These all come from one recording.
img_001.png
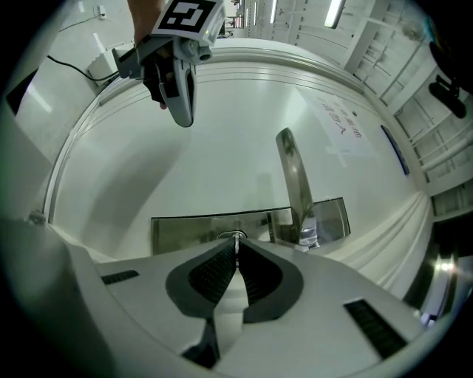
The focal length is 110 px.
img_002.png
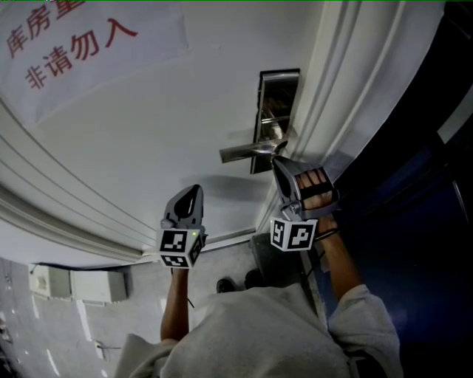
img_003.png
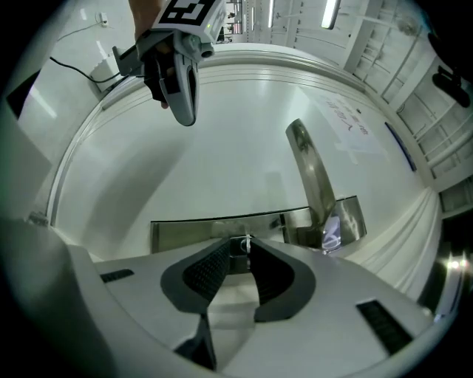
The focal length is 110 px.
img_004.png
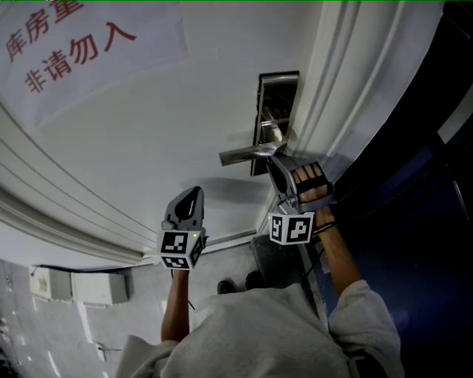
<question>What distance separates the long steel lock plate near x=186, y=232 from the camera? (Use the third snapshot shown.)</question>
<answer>approximately 130 mm</answer>
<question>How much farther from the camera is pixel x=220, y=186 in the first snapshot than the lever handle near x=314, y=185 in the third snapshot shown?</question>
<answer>88 mm</answer>
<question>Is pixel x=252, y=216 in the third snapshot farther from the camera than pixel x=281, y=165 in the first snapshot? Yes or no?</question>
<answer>no</answer>
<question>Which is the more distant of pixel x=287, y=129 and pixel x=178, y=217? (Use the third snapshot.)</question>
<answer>pixel x=178, y=217</answer>
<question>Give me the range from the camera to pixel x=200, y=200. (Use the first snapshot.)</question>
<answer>approximately 167 mm</answer>
